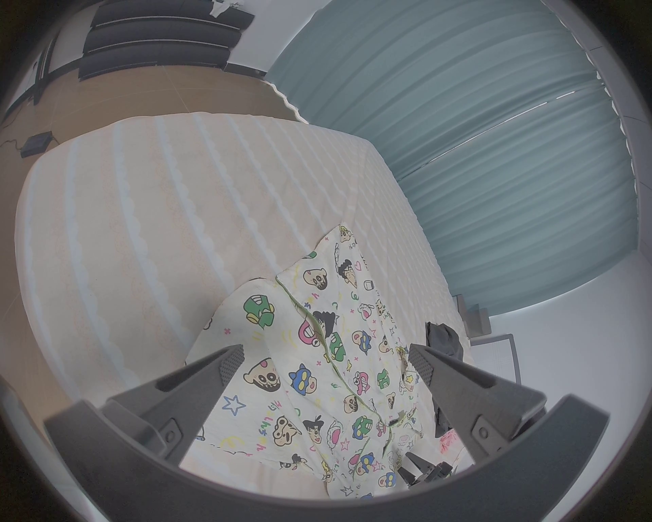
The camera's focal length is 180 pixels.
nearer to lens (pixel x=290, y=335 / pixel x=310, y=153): pixel x=290, y=335
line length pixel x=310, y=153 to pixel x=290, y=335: 46.9 cm
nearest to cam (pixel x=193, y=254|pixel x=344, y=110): pixel x=193, y=254
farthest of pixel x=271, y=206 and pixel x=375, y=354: pixel x=375, y=354
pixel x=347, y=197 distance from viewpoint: 50.1 cm
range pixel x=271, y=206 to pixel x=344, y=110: 147.6 cm
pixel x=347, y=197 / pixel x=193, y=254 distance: 42.8 cm
